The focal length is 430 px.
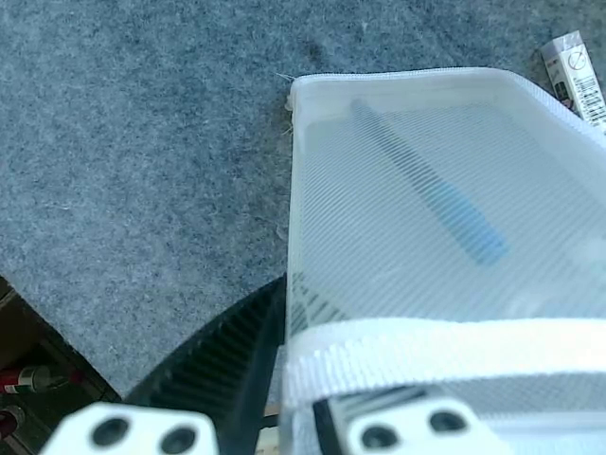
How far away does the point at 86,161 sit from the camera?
0.844ft

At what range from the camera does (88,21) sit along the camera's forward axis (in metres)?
0.250

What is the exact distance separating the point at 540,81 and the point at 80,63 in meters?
0.264

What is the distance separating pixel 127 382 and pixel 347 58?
234 mm

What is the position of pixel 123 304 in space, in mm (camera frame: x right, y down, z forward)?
(-109, 47, 262)

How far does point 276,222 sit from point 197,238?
48 mm

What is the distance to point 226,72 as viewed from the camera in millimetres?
249

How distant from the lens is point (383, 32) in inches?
9.59

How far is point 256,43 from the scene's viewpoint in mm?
247

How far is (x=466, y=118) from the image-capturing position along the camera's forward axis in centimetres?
22.4

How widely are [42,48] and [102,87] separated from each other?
43 mm

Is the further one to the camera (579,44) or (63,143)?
(63,143)

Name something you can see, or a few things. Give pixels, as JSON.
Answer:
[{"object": "blue pen", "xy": [445, 204]}]

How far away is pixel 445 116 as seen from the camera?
0.743 ft

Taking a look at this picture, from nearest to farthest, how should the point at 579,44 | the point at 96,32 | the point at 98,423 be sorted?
the point at 98,423
the point at 579,44
the point at 96,32

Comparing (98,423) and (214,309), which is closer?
(98,423)

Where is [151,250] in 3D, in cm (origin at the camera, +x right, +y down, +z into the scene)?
(-9.1, 1.4, 26.0)

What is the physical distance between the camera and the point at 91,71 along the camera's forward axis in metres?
0.253
